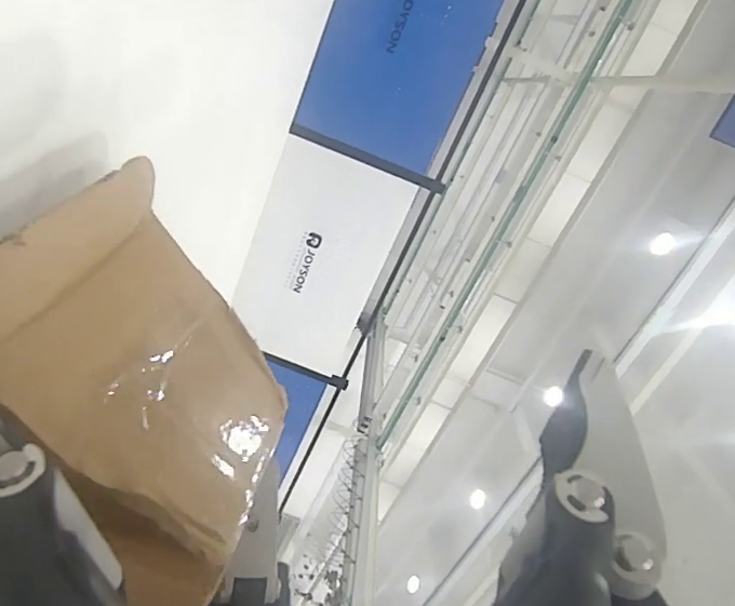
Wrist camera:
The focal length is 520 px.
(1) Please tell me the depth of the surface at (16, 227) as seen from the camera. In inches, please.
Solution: The depth is 4.6 inches.
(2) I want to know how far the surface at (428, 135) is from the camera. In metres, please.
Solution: It's roughly 2.915 metres from the lens.
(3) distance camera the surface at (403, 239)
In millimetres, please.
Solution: Maybe 3131 millimetres.
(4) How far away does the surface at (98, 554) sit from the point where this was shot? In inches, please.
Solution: Its depth is about 3.0 inches.
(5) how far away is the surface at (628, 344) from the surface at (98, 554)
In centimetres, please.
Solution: ~520.2 centimetres
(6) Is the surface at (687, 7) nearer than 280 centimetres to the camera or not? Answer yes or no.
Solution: no
